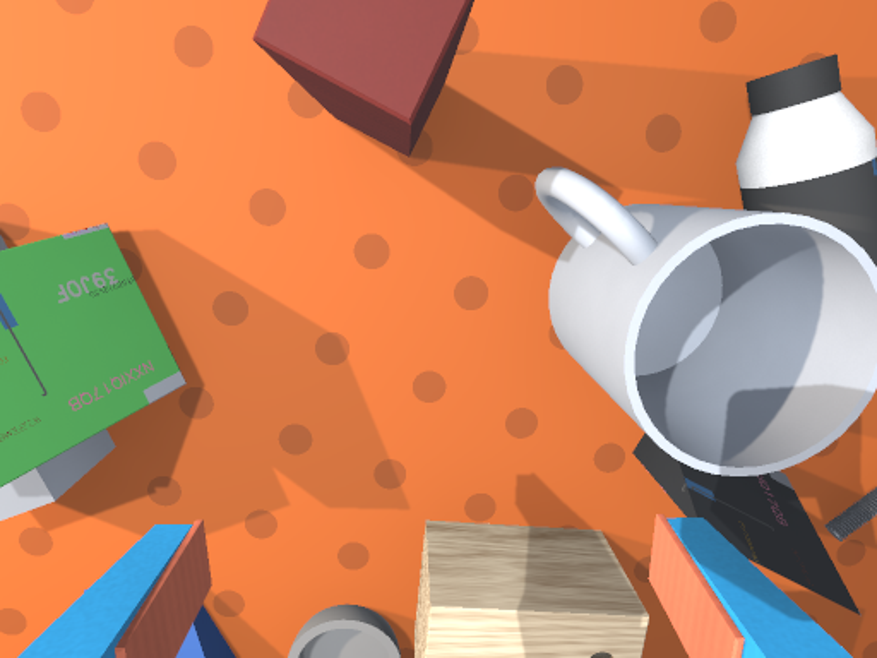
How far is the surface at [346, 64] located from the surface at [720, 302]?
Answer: approximately 21cm
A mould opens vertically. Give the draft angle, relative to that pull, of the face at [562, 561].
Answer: approximately 0°
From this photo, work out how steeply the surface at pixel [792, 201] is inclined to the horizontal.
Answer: approximately 46°
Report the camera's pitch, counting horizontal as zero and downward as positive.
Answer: approximately 76°
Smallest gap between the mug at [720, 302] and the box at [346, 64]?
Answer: approximately 4cm
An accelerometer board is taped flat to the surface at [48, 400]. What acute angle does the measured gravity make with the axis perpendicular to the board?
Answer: approximately 56°
